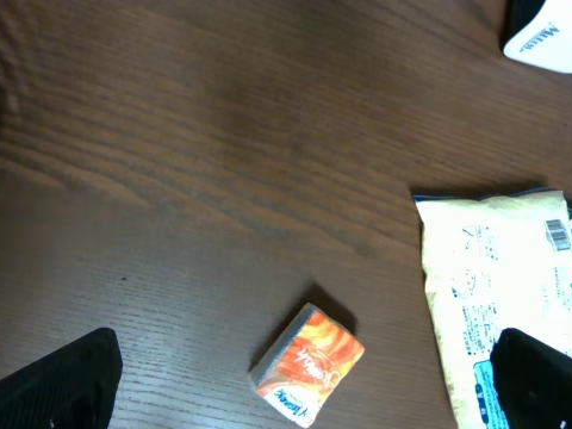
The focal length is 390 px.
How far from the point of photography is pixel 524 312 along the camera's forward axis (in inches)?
11.45

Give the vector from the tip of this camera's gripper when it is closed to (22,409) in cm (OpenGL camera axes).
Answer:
(-4.8, 0.1, 2.8)

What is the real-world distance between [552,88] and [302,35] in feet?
0.771

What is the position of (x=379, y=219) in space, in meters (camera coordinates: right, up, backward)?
(0.077, -0.004, -0.315)

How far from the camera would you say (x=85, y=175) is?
28.2cm

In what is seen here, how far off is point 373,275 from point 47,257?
0.243m

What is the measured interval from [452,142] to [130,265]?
277mm

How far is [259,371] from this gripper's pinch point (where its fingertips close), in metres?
0.211

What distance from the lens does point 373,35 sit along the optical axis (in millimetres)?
315

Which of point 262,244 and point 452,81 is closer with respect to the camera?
point 262,244

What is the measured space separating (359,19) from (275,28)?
7.0 centimetres

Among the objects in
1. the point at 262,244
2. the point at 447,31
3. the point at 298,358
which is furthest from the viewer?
the point at 447,31

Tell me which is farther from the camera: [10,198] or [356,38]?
[356,38]

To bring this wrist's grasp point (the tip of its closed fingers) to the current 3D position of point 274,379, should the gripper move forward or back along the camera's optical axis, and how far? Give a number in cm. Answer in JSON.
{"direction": "forward", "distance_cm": 17.7}

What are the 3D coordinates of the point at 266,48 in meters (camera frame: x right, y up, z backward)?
(-0.015, 0.129, -0.302)

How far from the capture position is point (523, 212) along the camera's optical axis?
0.291 metres

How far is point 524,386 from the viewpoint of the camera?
7.7cm

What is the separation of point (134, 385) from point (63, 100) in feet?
0.694

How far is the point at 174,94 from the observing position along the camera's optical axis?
292 mm

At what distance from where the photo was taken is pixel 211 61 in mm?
296

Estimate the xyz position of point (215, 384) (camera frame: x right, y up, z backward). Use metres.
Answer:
(-0.053, -0.129, -0.295)

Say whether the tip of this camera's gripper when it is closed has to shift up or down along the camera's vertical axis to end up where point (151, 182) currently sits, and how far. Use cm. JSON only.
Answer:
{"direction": "up", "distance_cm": 5.7}

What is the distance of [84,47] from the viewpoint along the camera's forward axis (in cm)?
28.3

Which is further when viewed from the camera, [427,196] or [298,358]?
[427,196]

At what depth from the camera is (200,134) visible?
0.294 meters

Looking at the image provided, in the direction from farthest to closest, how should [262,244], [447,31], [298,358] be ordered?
[447,31]
[262,244]
[298,358]

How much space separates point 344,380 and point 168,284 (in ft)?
0.522
